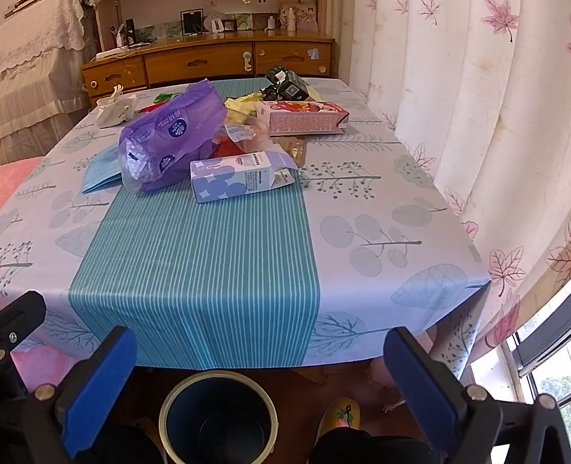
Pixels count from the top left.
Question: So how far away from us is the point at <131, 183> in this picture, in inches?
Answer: 12.2 inches

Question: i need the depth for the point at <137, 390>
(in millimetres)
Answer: 712 millimetres

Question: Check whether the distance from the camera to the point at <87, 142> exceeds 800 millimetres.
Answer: no

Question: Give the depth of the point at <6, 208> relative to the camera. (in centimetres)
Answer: 30.7 centimetres

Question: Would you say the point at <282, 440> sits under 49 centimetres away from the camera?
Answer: no

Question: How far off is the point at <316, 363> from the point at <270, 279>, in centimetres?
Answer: 14.3 centimetres

